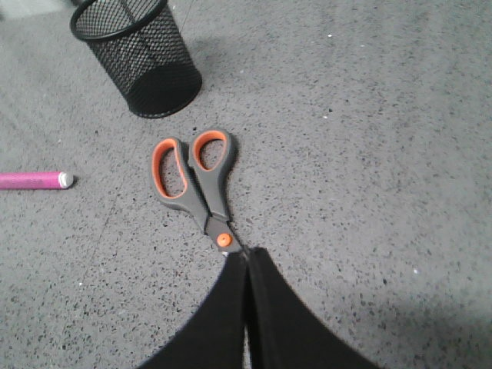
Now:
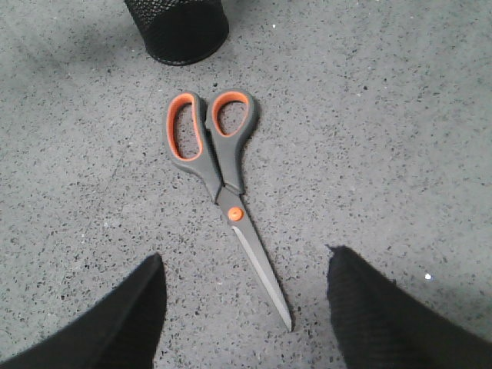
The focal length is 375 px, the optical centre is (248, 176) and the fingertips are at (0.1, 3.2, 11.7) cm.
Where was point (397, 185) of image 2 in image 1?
[373, 190]
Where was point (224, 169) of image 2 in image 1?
[210, 200]
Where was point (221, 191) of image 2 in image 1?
[208, 221]
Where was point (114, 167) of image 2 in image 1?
[107, 216]
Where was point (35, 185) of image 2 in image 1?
[33, 244]
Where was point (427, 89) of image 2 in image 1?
[385, 102]
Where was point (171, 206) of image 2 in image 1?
[163, 243]
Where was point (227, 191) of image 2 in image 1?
[214, 220]
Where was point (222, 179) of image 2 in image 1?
[209, 209]
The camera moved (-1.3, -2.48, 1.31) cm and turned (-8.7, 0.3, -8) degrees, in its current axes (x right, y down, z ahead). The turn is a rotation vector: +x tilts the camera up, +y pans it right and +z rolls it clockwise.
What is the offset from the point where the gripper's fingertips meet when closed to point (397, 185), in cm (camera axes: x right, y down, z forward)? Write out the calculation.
In image 1: (373, 190)
Lens distortion: small
Corrected for the turn = (373, 190) rotated by (8.7, -0.3, 8) degrees = (372, 150)
Parallax in y = 150 - 185 = -35 px
Pixels from centre = 150 - 176 = -26 px
Depth = (focal length * move down - pixels from centre * move ahead) / parallax = (375 * (-2.48) - (-26) * 1.31) / (-35) = (-930 - (-34.06)) / (-35) = -895.94 / (-35) = 25.6 cm
Right of the camera = (x - centre x) * depth / focal length = (397 - 248) * 25.6 / 375 = 10.2 cm
Down from the camera = (y - centre y) * depth / focal length = (185 - 176) * 25.6 / 375 = 0.6 cm
From the fingertips = (right, down, depth) - fingertips = (10.2, 0.6, 25.6) - (0.1, 3.2, 11.7) = (10.1, -2.6, 13.9) cm
Would closing now pinch that exact spot? no
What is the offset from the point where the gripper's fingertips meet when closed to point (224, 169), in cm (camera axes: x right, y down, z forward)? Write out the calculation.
In image 1: (210, 200)
Lens distortion: small
Corrected for the turn = (210, 200) rotated by (8.7, -0.3, 8) degrees = (209, 137)
Parallax in y = 137 - 169 = -32 px
Pixels from centre = 137 - 176 = -39 px
Depth = (focal length * move down - pixels from centre * move ahead) / parallax = (375 * (-2.48) - (-39) * 1.31) / (-32) = (-930 - (-51.09)) / (-32) = -878.91 / (-32) = 27.5 cm
Right of the camera = (x - centre x) * depth / focal length = (224 - 248) * 27.5 / 375 = -1.8 cm
Down from the camera = (y - centre y) * depth / focal length = (169 - 176) * 27.5 / 375 = -0.5 cm
From the fingertips = (right, down, depth) - fingertips = (-1.8, -0.5, 27.5) - (0.1, 3.2, 11.7) = (-1.9, -3.7, 15.8) cm
Would closing now pinch that exact spot? no
